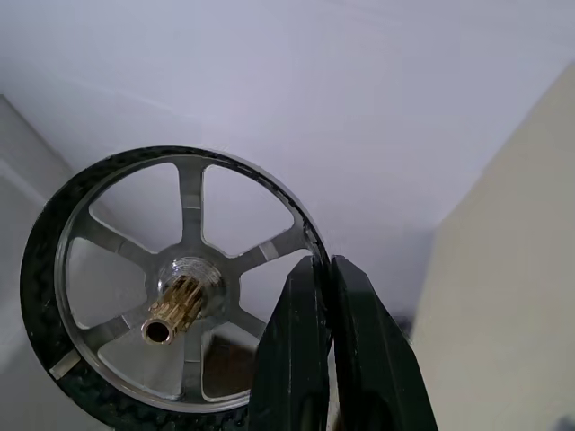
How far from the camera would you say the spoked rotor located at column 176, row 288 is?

The z-distance from the camera to the spoked rotor located at column 176, row 288 is 10.0 centimetres.

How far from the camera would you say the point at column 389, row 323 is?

The z-distance from the camera to the point at column 389, row 323 is 7.2 centimetres.

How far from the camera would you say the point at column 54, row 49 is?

The z-distance from the camera to the point at column 54, row 49 is 81.0 centimetres.

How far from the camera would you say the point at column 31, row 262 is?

The z-distance from the camera to the point at column 31, row 262 is 10.1 centimetres.

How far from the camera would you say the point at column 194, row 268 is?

The z-distance from the camera to the point at column 194, row 268 is 10.6 centimetres.

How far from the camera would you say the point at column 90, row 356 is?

The z-distance from the camera to the point at column 90, row 356 is 10.9 centimetres.

